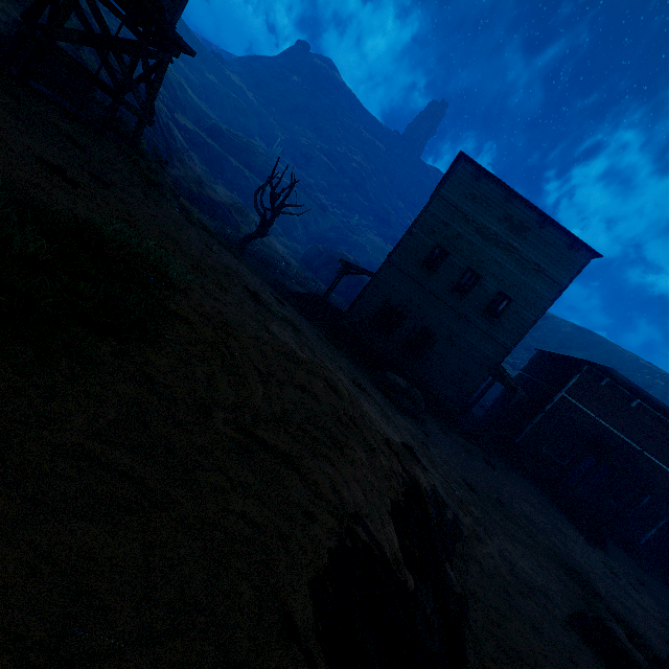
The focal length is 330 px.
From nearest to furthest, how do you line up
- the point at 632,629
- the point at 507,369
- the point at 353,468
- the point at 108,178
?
the point at 353,468
the point at 108,178
the point at 632,629
the point at 507,369

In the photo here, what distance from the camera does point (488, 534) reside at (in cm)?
864

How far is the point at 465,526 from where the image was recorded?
25.8 ft

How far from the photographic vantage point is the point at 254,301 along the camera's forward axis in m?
8.14

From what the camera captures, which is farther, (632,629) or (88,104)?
(88,104)

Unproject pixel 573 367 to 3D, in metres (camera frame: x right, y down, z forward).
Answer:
(13.83, 1.91, 19.38)

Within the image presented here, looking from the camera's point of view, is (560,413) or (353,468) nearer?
(353,468)

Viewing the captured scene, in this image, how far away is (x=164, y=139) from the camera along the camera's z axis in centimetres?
2981

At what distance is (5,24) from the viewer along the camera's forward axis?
13.3 m

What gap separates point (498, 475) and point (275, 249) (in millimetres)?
31090

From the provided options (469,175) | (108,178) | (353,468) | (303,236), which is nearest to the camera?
(353,468)

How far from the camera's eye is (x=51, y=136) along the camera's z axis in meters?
6.91

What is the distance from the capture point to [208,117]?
60.6 m

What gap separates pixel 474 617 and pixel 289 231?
6310cm

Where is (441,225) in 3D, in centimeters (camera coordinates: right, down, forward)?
(540, -551, 1686)

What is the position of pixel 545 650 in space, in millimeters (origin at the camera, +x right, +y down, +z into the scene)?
(3921, 5886, 6227)

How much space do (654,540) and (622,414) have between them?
984 cm

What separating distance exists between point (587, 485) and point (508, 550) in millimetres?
20754

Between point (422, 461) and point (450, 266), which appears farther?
point (450, 266)

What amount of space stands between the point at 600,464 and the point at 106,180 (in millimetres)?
22849

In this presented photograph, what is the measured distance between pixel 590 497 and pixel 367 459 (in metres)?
22.5

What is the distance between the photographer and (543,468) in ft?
62.4

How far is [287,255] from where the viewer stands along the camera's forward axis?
41.2m
